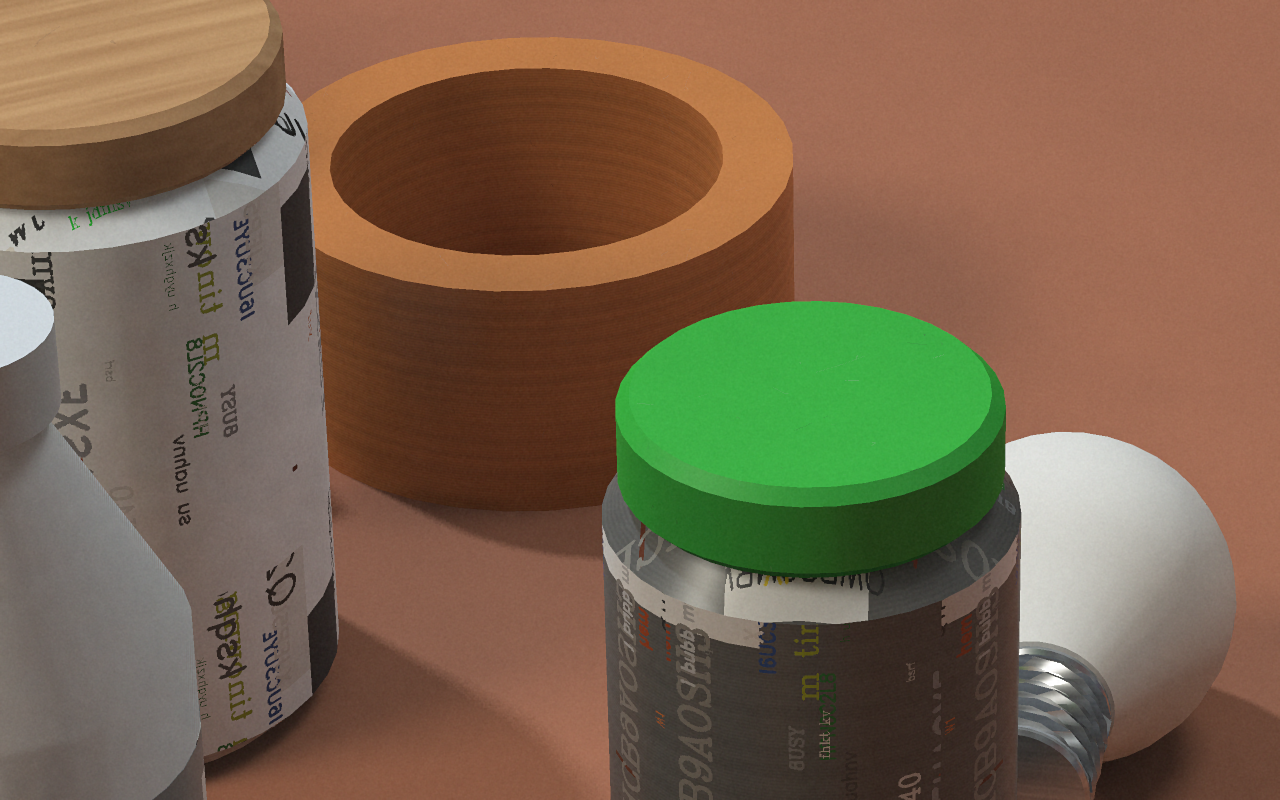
Next: the bulb at x=1110, y=606 or the jar at x=812, y=564, which is closer to the camera?
The jar is closest.
Determine the distance from the bulb at x=1110, y=606 to the jar at x=812, y=564. (Unit: m)
Close to 0.159m.
Tell me how far it is between pixel x=985, y=289 and pixel x=628, y=739. (Unit: m)
It comes to 0.315m.
Please tell me the depth of pixel x=6, y=16 as seen from the camera. (Unit: m)
Roughly 0.908m.
